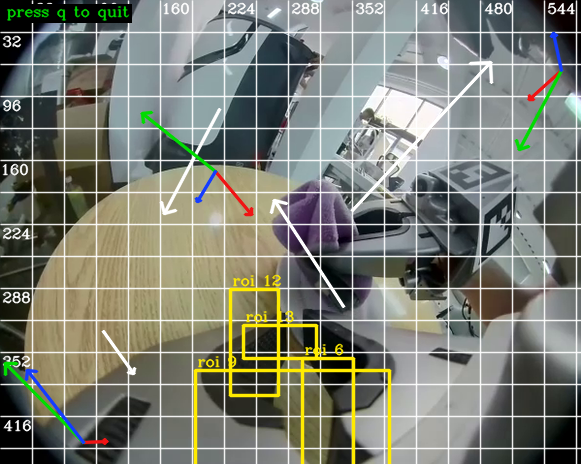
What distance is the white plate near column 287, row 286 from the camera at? ~134 mm
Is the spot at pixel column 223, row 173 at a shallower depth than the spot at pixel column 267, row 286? no
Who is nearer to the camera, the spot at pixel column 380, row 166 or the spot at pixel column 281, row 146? the spot at pixel column 281, row 146
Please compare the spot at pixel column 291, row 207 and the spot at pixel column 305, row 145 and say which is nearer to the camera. the spot at pixel column 291, row 207
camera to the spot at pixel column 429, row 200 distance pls ~106 mm
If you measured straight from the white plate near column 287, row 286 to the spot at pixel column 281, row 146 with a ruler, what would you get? ~824 mm
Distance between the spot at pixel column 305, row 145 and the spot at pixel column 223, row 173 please ~528 mm
